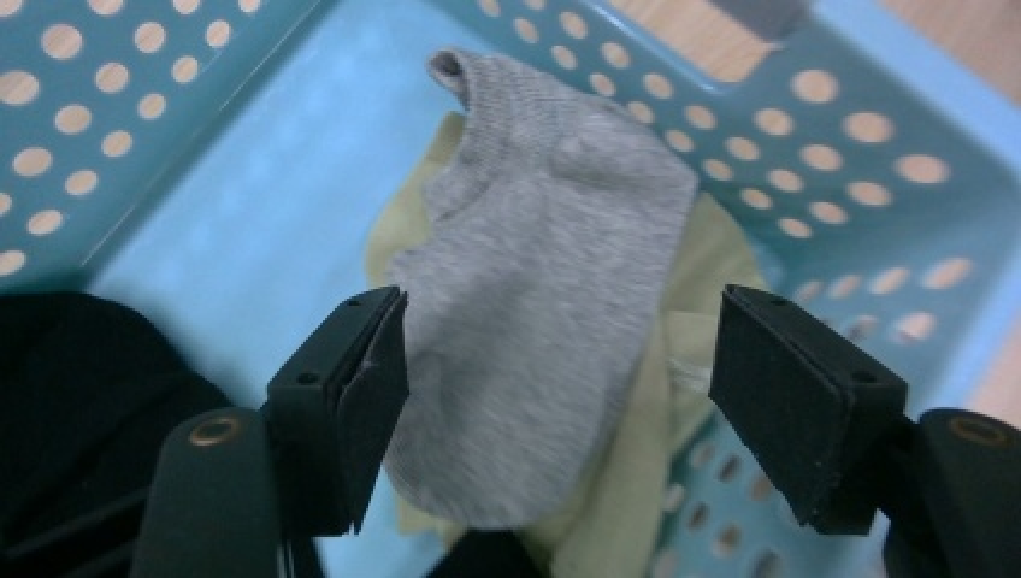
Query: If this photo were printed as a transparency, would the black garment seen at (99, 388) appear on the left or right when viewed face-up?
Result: Left
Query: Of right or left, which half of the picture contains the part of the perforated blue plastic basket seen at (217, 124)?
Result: Left
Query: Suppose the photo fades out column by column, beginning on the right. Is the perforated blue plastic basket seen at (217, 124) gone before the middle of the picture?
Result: No
